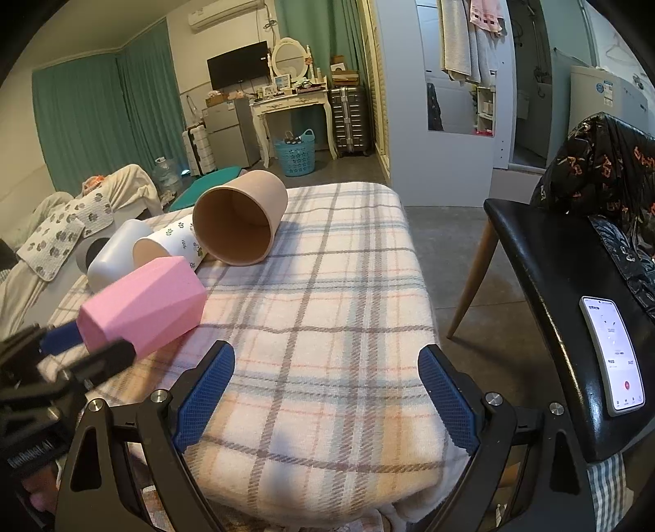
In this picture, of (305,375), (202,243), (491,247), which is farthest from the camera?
(491,247)

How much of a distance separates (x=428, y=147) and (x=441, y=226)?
417 mm

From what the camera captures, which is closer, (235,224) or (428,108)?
(235,224)

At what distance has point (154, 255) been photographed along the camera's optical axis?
20.0 centimetres

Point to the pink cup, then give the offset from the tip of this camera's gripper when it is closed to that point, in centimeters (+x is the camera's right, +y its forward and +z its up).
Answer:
[143, 305], offset (-11.5, -0.4, 1.7)

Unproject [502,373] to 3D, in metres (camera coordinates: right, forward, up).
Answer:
(0.535, 0.592, -0.302)

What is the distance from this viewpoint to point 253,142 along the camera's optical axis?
8.064 ft

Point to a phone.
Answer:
[612,354]

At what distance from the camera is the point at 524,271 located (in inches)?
11.01

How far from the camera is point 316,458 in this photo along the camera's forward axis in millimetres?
110

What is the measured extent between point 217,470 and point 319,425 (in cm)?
7.0

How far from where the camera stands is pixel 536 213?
0.381 m

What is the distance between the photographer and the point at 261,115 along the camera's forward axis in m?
2.084

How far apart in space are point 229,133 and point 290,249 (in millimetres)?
2617

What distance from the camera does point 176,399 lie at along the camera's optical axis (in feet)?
0.219

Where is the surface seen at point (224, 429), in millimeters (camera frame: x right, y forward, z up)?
(-64, 125, -95)

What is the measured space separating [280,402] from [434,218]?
52.56 inches

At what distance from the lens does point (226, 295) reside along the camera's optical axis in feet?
0.721

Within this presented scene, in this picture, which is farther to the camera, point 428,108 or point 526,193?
point 526,193
